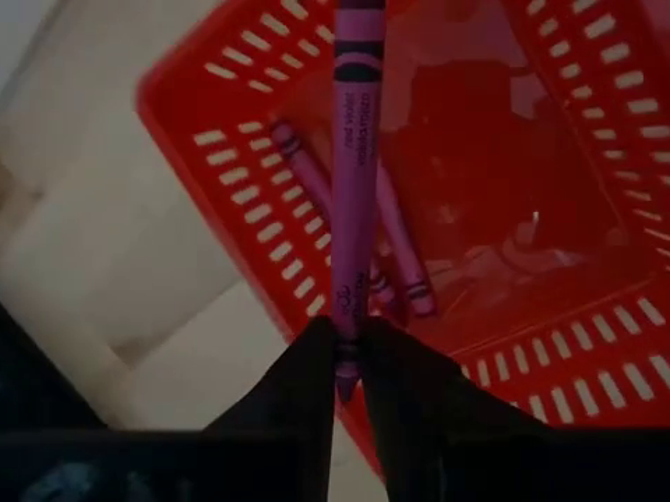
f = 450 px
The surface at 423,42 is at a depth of 153 millimetres.
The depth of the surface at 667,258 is 144 millimetres.
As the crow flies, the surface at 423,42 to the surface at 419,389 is 125 millimetres.
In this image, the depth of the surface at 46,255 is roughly 224 millimetres.
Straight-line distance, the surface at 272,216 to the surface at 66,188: 123 millimetres.
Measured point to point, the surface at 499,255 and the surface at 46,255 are 215 millimetres apart.
